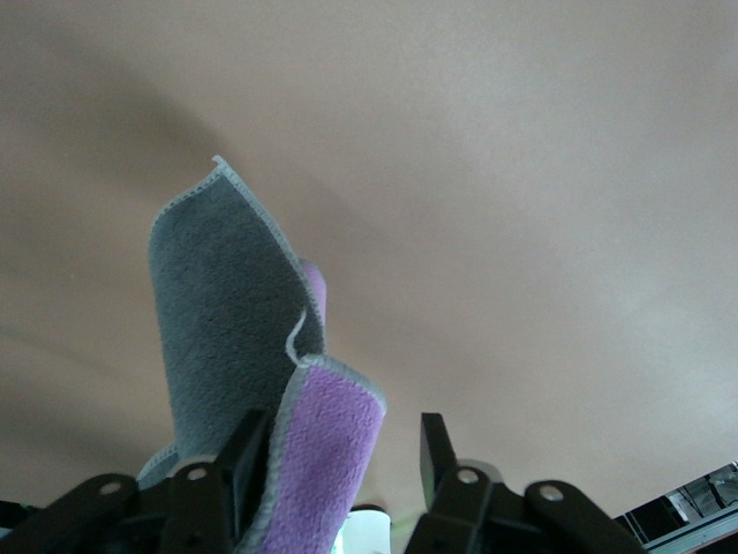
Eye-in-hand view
* **measured distance the surface at (107,246) to the surface at (163,407) (cm):** 25
* **the surface at (163,407) camera depth (cm):** 58
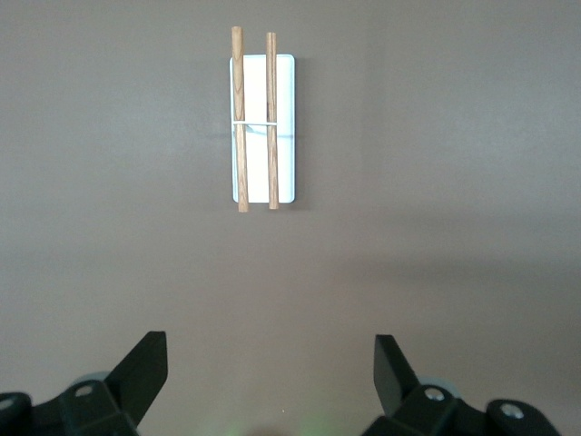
* **measured distance the surface at (247,325) to the surface at (330,352) (cm):** 16
* **the surface at (262,384) camera depth (cm):** 66
